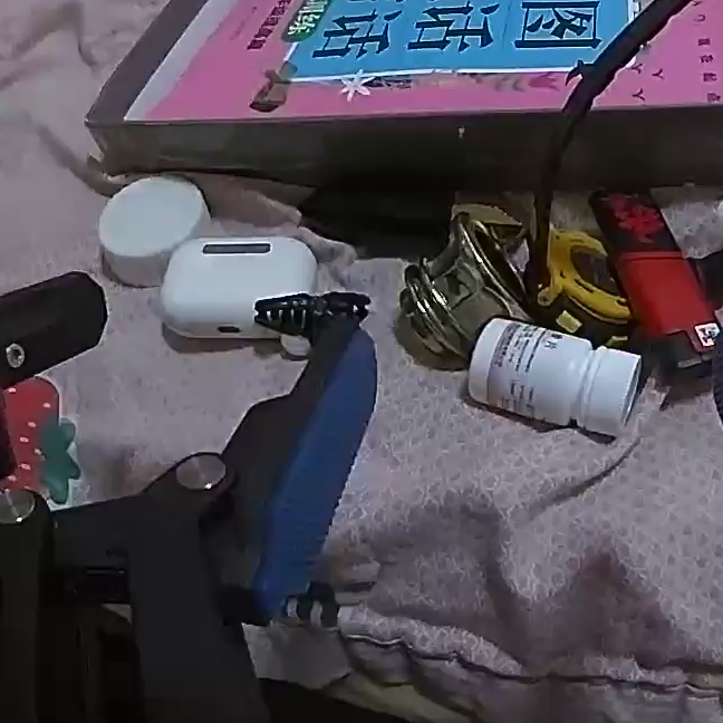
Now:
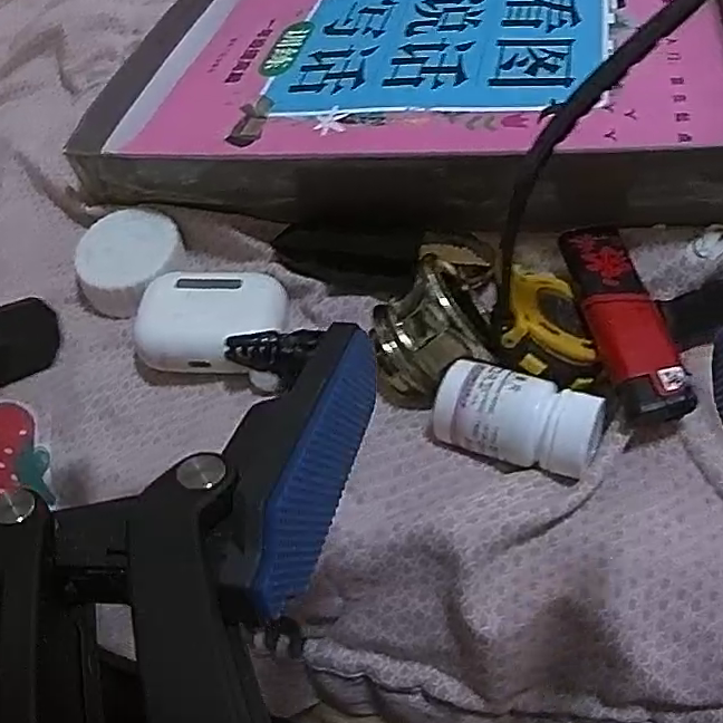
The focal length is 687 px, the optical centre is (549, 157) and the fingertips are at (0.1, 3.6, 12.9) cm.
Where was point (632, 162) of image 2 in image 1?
[660, 121]
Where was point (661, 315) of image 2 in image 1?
[694, 272]
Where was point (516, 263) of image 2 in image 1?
[551, 221]
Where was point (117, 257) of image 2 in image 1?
[142, 225]
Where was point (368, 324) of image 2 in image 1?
[400, 286]
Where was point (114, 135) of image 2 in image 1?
[136, 103]
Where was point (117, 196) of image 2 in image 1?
[141, 165]
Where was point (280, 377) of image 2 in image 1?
[311, 341]
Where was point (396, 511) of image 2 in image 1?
[432, 472]
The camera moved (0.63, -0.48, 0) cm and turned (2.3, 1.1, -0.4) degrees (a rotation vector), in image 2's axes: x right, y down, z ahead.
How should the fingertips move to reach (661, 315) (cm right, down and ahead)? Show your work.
Same point in image 1: (694, 272)
Lens distortion: too large to triangulate
Depth by eye ≈ 22.0 cm
Right of the camera ≈ 3.7 cm
Down from the camera ≈ 5.2 cm
From the fingertips = (right, down, depth) - fingertips = (3.7, 5.2, 22.0) - (0.1, 3.6, 12.9) = (3.6, 1.6, 9.1) cm
Between the fingers? no
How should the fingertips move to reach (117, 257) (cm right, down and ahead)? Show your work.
Same point in image 1: (142, 225)
Lens distortion: too large to triangulate
Depth by eye ≈ 23.6 cm
Right of the camera ≈ -17.5 cm
Down from the camera ≈ 4.0 cm
From the fingertips = (right, down, depth) - fingertips = (-17.5, 4.0, 23.6) - (0.1, 3.6, 12.9) = (-17.6, 0.4, 10.7) cm
Between the fingers? no
